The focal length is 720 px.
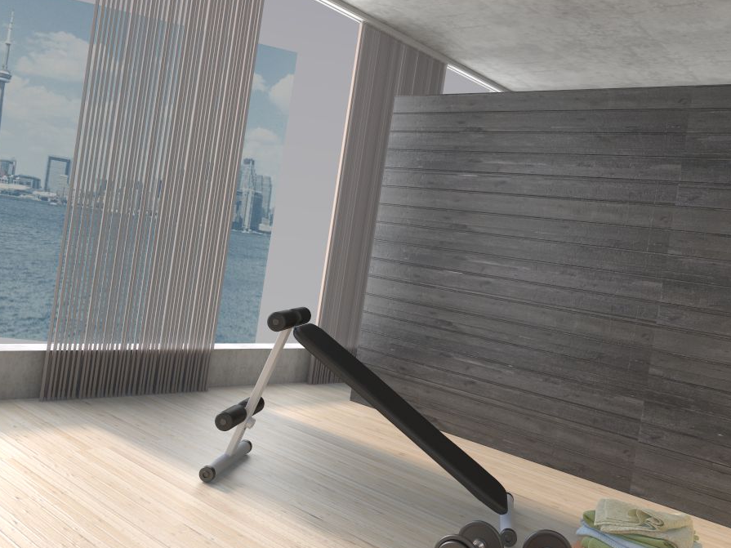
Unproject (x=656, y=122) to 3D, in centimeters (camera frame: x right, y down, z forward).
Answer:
(154, -81, 383)

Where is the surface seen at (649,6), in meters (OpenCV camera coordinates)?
(1.72, -1.62, 4.35)

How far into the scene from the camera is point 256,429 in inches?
156

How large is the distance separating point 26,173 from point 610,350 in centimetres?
3143

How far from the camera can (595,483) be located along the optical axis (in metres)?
3.89

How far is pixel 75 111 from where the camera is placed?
3112cm

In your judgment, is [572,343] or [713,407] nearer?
[713,407]

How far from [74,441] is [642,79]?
5.00m

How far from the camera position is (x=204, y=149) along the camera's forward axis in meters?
4.48

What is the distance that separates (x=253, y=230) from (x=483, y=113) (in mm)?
30130

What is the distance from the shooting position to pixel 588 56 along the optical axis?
217 inches

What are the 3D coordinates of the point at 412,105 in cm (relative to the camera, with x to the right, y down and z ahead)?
(32, -114, 490)

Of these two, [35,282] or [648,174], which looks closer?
[648,174]

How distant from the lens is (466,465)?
10.0ft

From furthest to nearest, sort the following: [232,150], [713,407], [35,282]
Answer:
[35,282]
[232,150]
[713,407]

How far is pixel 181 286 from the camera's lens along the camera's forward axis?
175 inches

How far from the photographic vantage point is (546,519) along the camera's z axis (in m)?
3.19

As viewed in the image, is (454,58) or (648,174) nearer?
(648,174)

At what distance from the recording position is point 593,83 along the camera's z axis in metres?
6.22

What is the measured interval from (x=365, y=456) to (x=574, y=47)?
11.2ft

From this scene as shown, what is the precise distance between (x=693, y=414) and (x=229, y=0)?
3.52 m

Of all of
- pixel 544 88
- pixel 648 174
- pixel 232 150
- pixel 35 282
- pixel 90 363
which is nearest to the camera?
pixel 648 174

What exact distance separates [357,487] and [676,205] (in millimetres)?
2155
